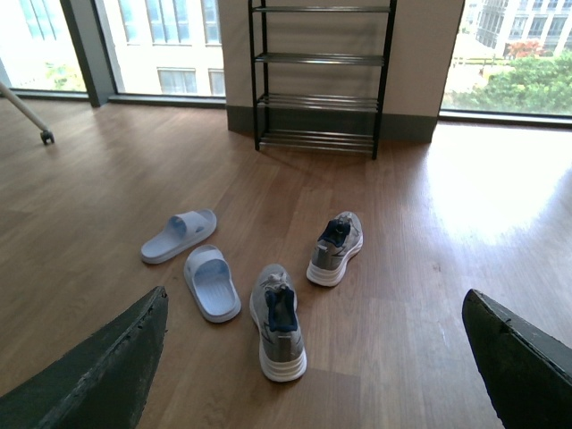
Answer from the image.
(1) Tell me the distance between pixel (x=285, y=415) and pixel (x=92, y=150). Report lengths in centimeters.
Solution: 141.4 centimeters.
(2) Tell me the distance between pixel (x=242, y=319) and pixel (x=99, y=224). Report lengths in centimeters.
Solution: 58.4 centimeters.
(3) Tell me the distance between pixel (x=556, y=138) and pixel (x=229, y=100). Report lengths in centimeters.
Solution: 153.1 centimeters.
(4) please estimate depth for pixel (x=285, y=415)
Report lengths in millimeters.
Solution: 585 millimeters.
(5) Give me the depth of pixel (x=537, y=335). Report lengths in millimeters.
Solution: 79 millimeters.
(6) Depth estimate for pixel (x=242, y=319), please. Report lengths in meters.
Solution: 0.746 meters.
